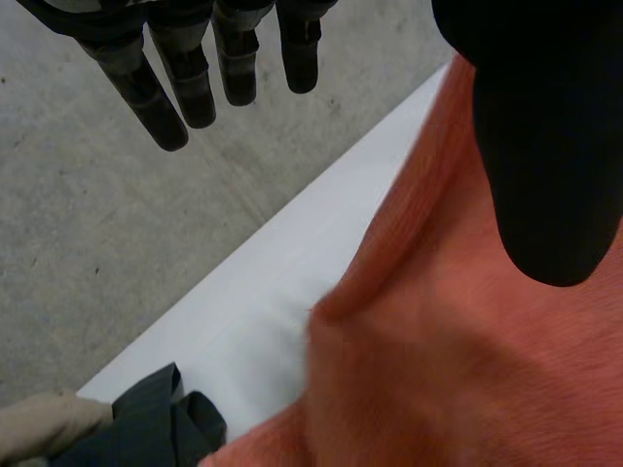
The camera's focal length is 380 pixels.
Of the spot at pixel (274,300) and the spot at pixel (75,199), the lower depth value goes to the spot at pixel (274,300).
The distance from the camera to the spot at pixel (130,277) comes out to 49.3 centimeters.
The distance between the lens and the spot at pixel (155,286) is 51.0 centimeters.
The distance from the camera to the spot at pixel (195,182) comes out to 52.3 centimeters.
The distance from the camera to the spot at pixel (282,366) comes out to 27.8 centimeters.
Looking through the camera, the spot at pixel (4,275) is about 42.7 centimeters away.
